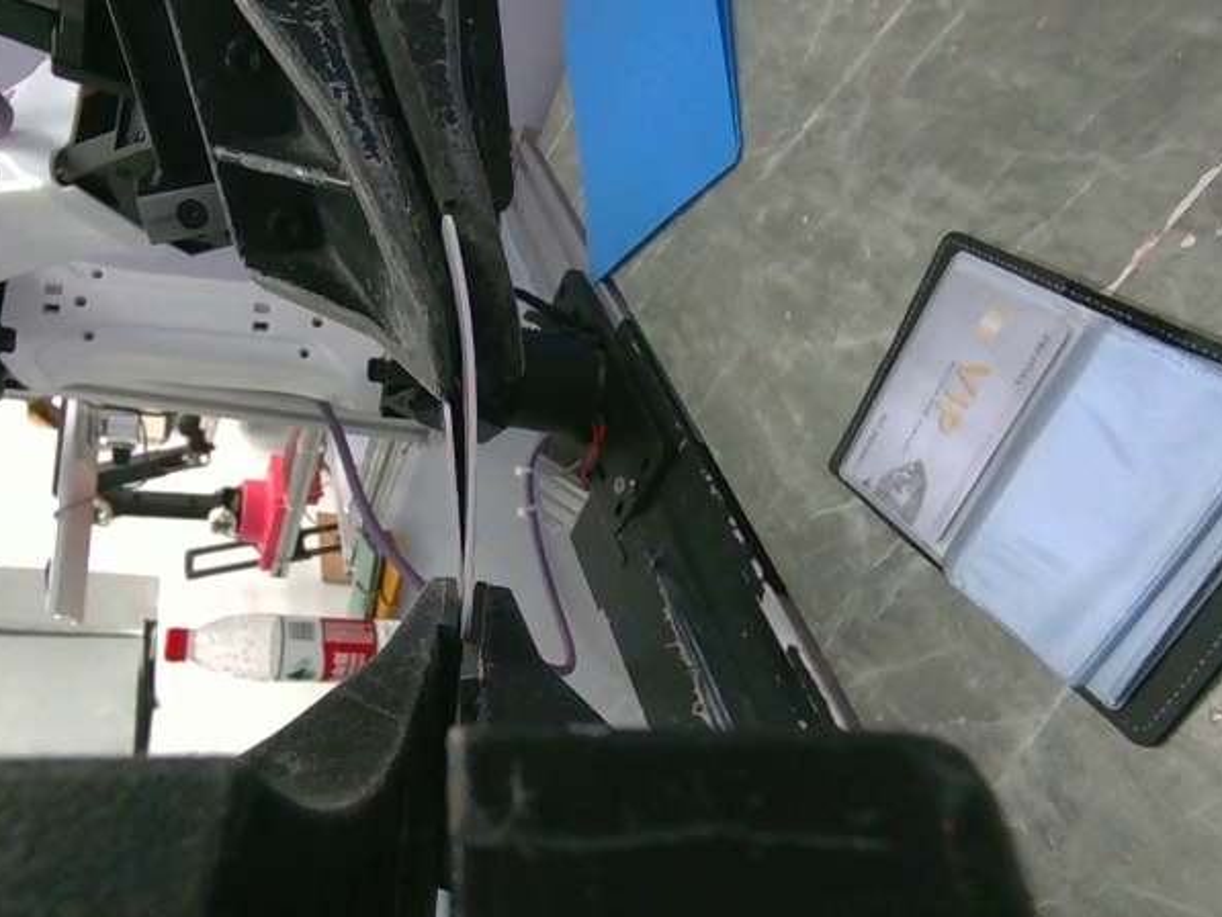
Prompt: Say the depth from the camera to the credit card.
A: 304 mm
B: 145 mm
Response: A

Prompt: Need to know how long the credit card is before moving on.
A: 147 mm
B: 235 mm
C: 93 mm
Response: C

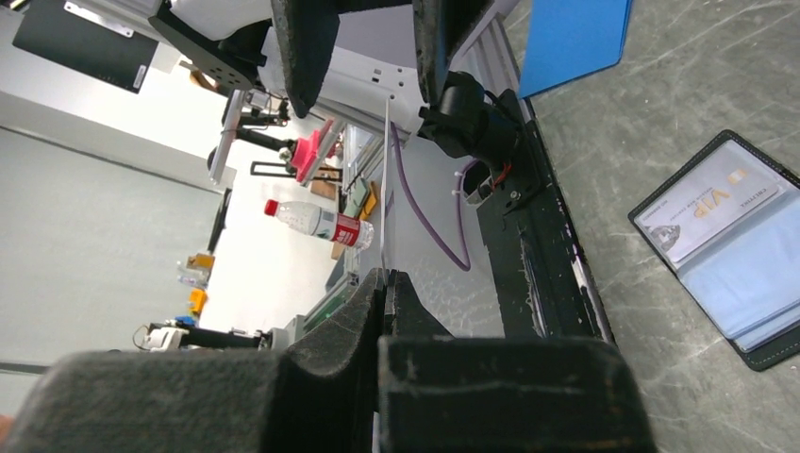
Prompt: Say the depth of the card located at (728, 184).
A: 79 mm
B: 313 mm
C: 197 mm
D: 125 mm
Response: B

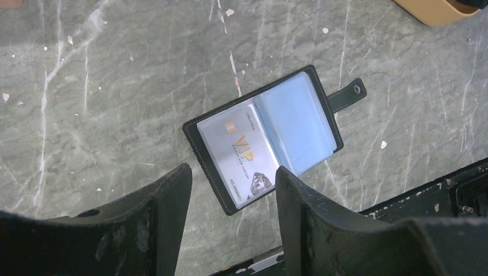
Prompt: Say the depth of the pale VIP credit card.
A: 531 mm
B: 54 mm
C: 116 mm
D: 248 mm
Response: D

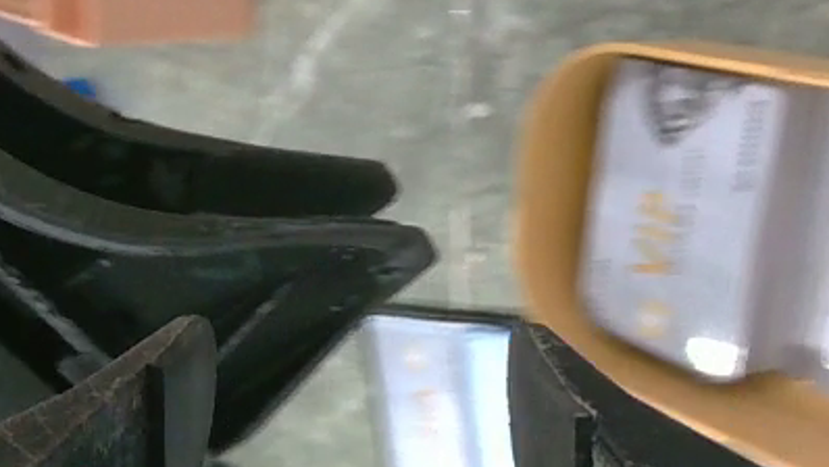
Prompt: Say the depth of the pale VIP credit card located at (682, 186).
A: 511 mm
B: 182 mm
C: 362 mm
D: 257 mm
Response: D

